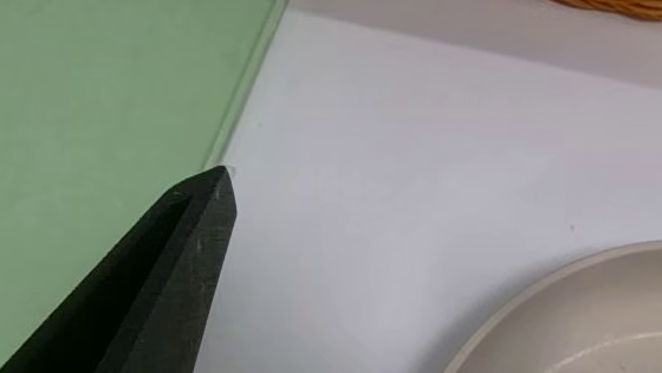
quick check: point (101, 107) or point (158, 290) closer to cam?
Point (158, 290).
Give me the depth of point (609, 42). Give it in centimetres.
34.3cm.
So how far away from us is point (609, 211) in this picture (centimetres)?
28.8cm.
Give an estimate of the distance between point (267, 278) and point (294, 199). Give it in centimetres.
3.4cm.
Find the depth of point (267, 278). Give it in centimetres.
27.1cm.
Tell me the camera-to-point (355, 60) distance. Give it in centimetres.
33.2cm.
